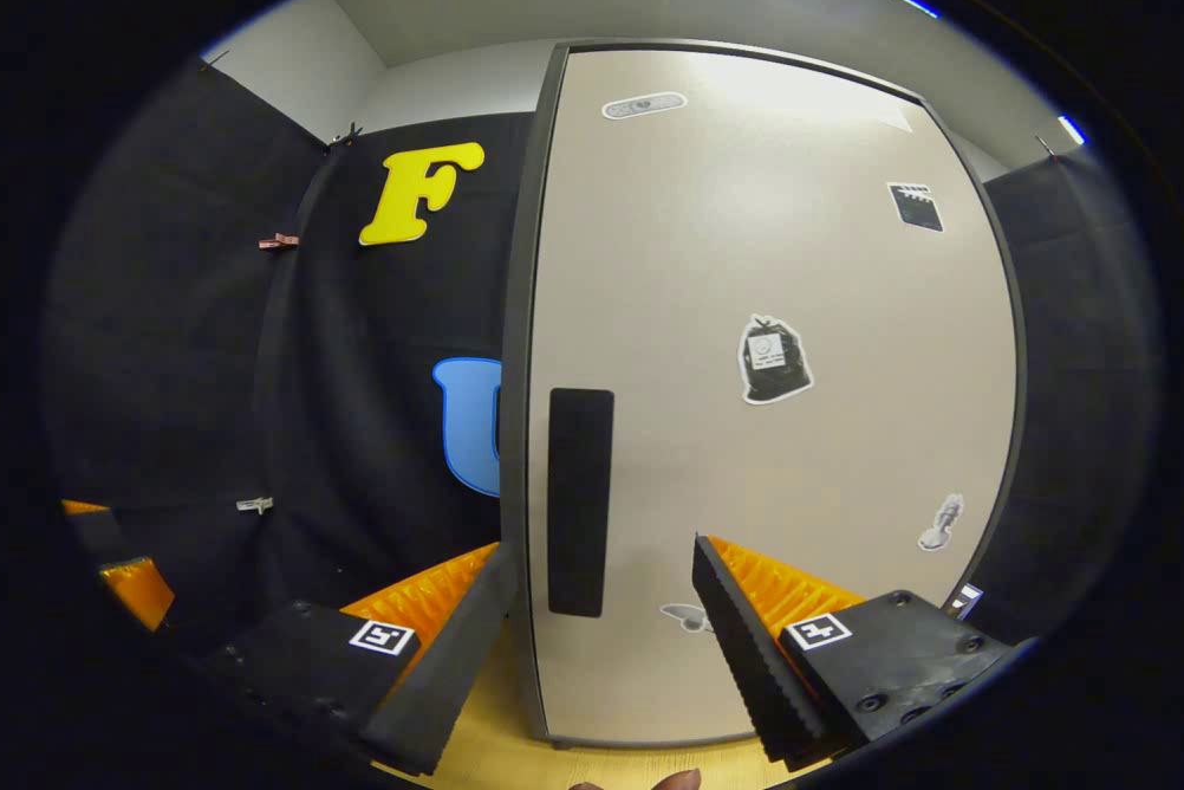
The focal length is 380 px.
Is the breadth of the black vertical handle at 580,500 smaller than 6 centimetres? Yep.
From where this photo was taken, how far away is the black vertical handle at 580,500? 18.8 centimetres.
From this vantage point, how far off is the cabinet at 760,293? 18.1 centimetres.
